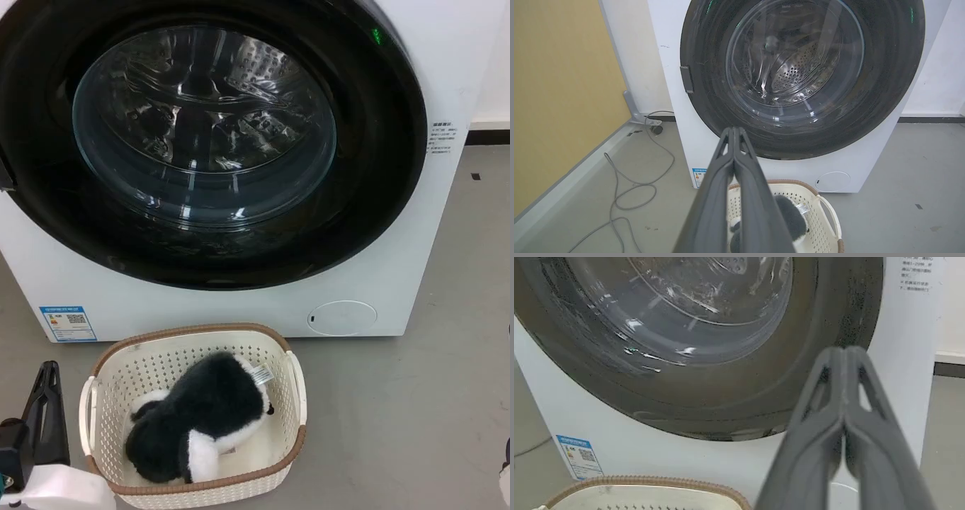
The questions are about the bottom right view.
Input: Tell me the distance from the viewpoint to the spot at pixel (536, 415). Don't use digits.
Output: one hundred nine centimetres
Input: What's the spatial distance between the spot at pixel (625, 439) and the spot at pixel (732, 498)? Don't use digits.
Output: twenty-two centimetres
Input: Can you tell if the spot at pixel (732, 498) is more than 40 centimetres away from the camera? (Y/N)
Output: Y
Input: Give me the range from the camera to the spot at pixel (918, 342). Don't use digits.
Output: forty centimetres
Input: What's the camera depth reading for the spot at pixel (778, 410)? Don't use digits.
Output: forty-nine centimetres
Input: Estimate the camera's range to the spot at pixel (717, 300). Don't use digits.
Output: fifty-three centimetres
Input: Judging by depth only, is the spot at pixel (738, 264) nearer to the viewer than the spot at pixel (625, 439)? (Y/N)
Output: Y
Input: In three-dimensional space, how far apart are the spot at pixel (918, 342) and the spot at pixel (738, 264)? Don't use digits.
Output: twenty-three centimetres
